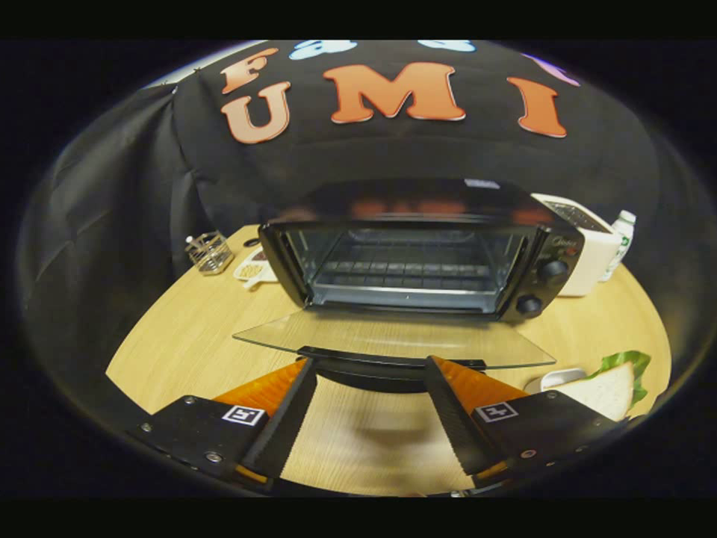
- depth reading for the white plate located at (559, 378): 20 centimetres
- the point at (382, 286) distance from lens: 38 centimetres
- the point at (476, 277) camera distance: 36 centimetres
